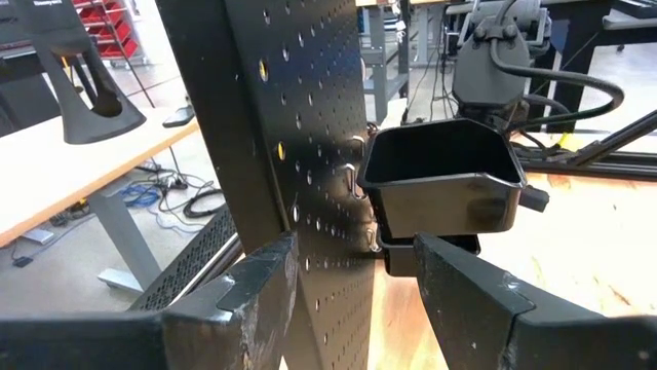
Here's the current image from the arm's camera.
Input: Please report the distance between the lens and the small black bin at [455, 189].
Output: Around 23.1 centimeters.
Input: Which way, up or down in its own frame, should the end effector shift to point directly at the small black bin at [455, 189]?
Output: Down.
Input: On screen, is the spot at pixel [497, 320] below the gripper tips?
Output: Yes.
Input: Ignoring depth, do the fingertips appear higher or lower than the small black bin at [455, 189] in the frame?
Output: Lower.
